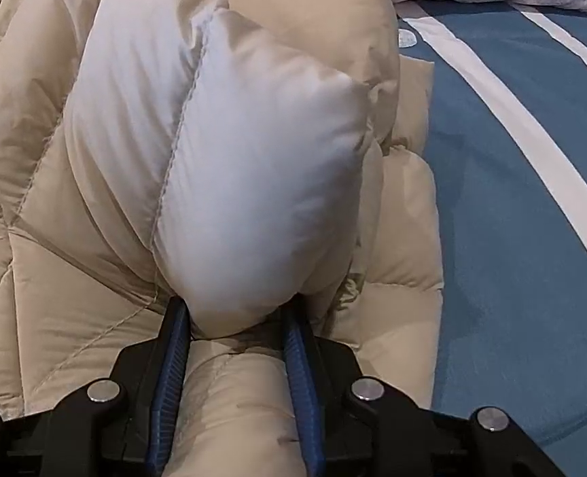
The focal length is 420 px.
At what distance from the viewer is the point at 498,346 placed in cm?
13.5

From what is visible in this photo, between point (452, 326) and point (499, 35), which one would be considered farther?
point (499, 35)

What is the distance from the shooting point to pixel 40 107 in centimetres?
9.9

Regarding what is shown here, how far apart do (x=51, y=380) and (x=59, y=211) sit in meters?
0.047

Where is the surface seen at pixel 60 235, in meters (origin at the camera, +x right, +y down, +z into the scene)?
(-0.065, 0.000, 0.105)

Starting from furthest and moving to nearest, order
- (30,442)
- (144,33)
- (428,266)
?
(428,266), (144,33), (30,442)

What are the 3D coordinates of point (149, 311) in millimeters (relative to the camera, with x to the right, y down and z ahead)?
(-42, 22, 116)

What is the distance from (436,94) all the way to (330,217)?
6.78 inches

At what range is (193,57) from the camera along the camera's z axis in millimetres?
83

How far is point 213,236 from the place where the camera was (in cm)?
9.5

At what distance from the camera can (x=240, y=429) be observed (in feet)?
0.283

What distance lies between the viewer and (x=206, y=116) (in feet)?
0.282

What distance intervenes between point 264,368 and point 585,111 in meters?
0.251

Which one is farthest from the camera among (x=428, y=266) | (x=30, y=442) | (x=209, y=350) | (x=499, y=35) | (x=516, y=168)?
(x=499, y=35)

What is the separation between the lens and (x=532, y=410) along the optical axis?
11.9 centimetres

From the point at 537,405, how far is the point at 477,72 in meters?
0.205

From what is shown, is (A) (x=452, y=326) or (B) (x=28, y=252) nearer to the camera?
(B) (x=28, y=252)

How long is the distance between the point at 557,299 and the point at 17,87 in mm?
202

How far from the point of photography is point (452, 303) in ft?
0.481

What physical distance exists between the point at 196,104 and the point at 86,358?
7.4 centimetres

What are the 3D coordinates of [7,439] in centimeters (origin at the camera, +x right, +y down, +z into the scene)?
(-5.4, 4.1, 6.1)

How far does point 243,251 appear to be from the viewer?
0.094m

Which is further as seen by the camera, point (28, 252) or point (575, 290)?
point (575, 290)
